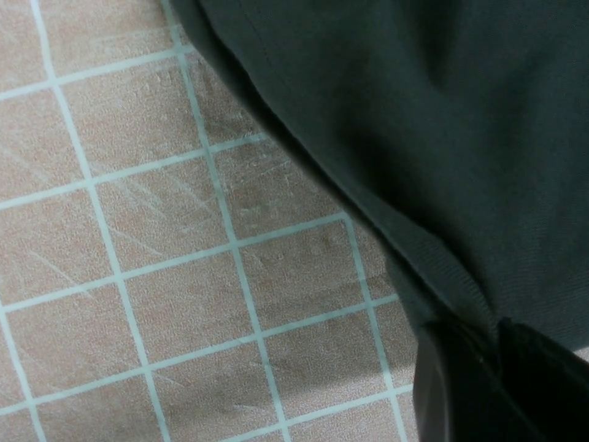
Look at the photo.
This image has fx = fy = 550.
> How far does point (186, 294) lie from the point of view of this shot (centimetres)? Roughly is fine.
23 centimetres
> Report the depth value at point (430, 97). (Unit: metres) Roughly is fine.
0.23 metres
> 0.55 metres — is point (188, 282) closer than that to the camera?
yep
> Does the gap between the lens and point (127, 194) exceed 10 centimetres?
yep
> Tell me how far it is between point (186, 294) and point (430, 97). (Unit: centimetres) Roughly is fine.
13 centimetres
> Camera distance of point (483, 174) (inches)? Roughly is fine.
9 inches
